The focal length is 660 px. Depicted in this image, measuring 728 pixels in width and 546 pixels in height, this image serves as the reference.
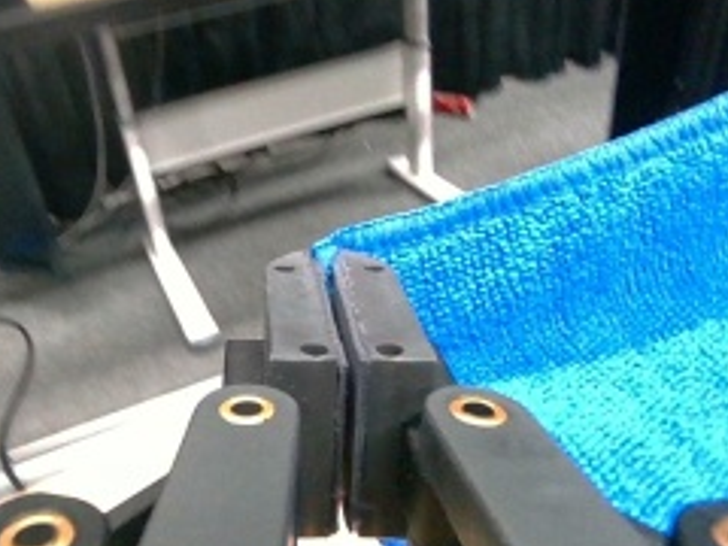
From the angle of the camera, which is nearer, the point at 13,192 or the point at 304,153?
the point at 13,192

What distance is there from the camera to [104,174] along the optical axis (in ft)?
5.611

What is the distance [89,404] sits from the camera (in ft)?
4.023

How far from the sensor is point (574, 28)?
238.1cm

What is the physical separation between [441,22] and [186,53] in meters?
0.831

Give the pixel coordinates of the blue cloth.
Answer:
[677, 332]

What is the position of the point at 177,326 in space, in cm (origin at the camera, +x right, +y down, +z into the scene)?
(-41.3, 11.8, 141.4)

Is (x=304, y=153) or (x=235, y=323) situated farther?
(x=304, y=153)

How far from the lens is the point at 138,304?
148.2 centimetres

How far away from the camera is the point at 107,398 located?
4.067 ft

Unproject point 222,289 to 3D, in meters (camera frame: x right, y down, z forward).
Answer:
(-0.329, 0.039, 1.504)

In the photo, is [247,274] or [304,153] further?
[304,153]

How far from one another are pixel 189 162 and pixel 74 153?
0.399 metres

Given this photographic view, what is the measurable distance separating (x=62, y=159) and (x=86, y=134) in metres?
0.095

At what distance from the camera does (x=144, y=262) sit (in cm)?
161.9

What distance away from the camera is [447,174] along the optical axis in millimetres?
1909

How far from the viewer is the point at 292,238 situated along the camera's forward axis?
65.89 inches

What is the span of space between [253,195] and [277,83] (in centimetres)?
39.3
